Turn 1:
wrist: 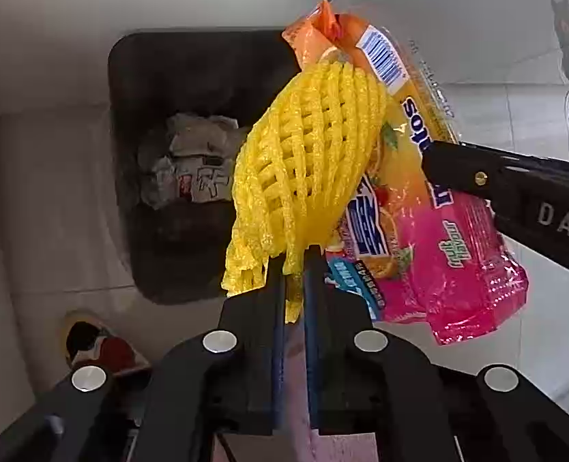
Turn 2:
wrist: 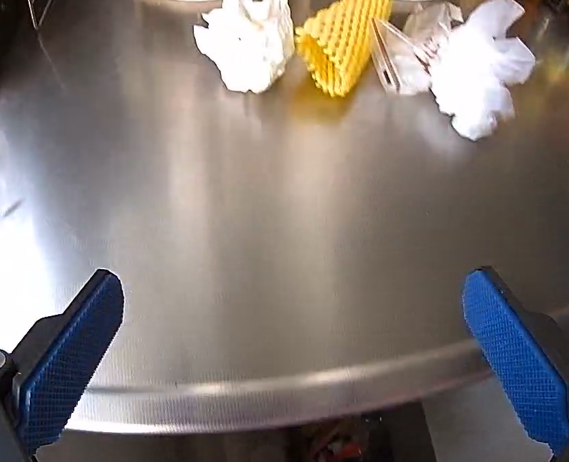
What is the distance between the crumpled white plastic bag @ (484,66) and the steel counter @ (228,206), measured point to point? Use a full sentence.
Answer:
distance from the crumpled white plastic bag @ (484,66) to the steel counter @ (228,206) is roughly 17.7 centimetres
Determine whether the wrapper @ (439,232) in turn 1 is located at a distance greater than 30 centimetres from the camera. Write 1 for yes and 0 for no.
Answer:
0
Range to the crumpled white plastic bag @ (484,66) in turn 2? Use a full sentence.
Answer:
The crumpled white plastic bag @ (484,66) in turn 2 sits 22.6 centimetres from the camera.
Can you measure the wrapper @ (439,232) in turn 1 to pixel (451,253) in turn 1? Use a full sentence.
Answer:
A string stretched from the wrapper @ (439,232) in turn 1 to pixel (451,253) in turn 1 would measure 0.9 centimetres.
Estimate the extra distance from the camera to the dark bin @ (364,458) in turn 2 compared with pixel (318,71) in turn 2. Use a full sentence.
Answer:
Taking pixel (318,71) in turn 2 as the reference, the dark bin @ (364,458) in turn 2 is farther away by 43.1 centimetres.
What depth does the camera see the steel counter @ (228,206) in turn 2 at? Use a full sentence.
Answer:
Relative to the camera, the steel counter @ (228,206) in turn 2 sits at a depth of 21.8 centimetres.
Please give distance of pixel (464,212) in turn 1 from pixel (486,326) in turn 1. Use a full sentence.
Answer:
Pixel (464,212) in turn 1 and pixel (486,326) in turn 1 are 4.7 centimetres apart.
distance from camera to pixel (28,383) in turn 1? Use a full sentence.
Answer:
The distance from the camera to pixel (28,383) in turn 1 is 55.4 centimetres.
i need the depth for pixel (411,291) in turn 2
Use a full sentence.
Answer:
The depth at pixel (411,291) in turn 2 is 20.5 centimetres.
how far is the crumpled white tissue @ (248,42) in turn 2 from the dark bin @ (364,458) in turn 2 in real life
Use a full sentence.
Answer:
The dark bin @ (364,458) in turn 2 and the crumpled white tissue @ (248,42) in turn 2 are 71.8 centimetres apart.
